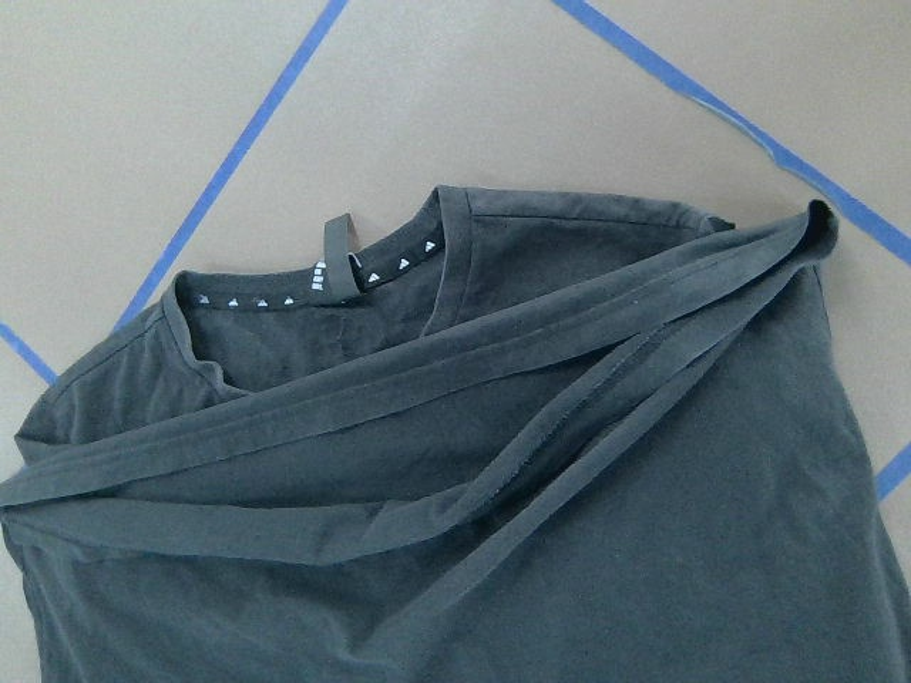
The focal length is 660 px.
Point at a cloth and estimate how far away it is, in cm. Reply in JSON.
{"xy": [564, 454], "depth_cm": 35.4}
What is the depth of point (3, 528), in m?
0.451
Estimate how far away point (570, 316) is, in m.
0.342
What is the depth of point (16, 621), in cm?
47.1
